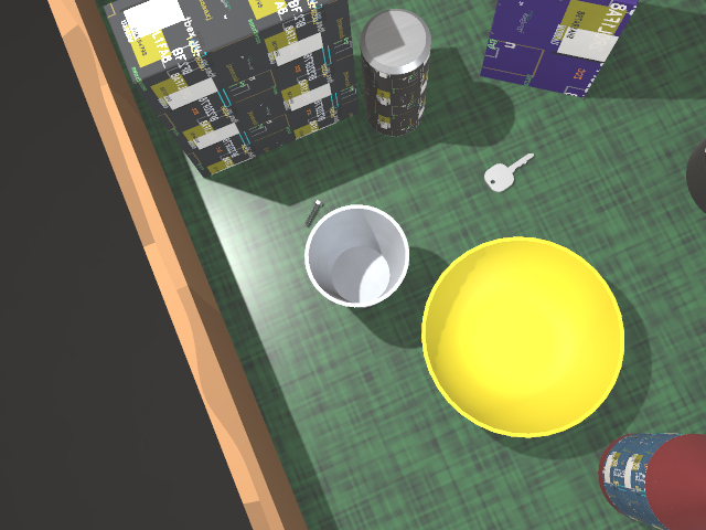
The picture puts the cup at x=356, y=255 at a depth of 68 centimetres.
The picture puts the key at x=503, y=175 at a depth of 69 centimetres.
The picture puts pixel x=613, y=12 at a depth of 57 centimetres.
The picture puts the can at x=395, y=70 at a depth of 58 centimetres.
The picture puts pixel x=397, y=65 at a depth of 58 centimetres.
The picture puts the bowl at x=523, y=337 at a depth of 66 centimetres.
